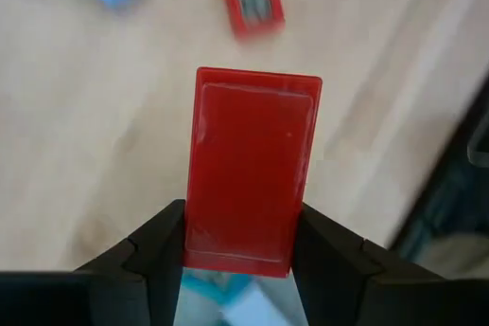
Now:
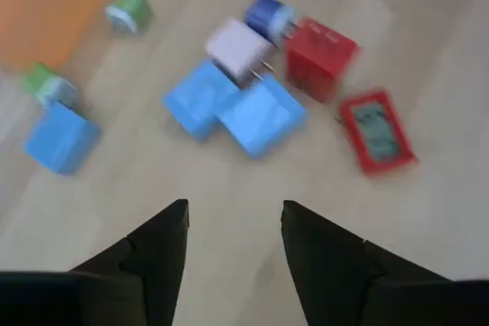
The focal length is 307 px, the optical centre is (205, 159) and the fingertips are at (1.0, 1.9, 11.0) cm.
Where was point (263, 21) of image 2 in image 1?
out of view
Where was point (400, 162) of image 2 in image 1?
[270, 24]
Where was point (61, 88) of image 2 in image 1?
out of view
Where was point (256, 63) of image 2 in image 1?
out of view
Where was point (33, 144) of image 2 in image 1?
out of view
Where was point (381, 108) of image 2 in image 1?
out of view
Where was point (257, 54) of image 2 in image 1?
out of view
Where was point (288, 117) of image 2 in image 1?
out of view
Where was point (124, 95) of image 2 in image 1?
out of view
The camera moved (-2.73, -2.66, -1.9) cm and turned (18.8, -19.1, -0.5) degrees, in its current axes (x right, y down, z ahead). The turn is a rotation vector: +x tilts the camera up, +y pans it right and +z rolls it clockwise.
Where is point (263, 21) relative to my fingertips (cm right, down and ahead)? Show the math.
Match in image 1: out of view, so can't triangulate
Estimated depth ≈ 25.4 cm
Right of the camera = (x − centre x) × depth ÷ focal length = (263 − 205) × 25.4 ÷ 307 = 4.8 cm
Down from the camera = (y − centre y) × depth ÷ focal length = (21 − 159) × 25.4 ÷ 307 = -11.4 cm
From the fingertips = (right, down, depth) − fingertips = (4.8, -11.4, 25.4) − (1.0, 1.9, 11.0) = (3.8, -13.3, 14.4) cm
Would closing now pinch that exact spot? no
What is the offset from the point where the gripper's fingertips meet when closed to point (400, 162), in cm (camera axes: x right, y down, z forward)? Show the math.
Match in image 1: (270, 24)
Lens distortion: small
With the camera's turn undone = (270, 24) rotated by (-18.8, 19.1, 0.5) degrees = (380, 124)
Shift in y = 124 − 162 = -38 px
Pixels from centre = 124 − 159 = -35 px
Depth = (focal length × move down − pixels from centre × move ahead) ÷ shift = (307 × (-2.66) − (-35) × (-1.9)) ÷ (-38) = (-816.62 − 66.5) ÷ (-38) = -883.12 ÷ (-38) = 23.2 cm
Right of the camera ≈ 14.9 cm
Down from the camera ≈ 0.3 cm
From the fingertips = (right, down, depth) − fingertips = (14.9, 0.3, 23.2) − (1.0, 1.9, 11.0) = (13.9, -1.6, 12.2) cm
Would closing now pinch that exact spot? no
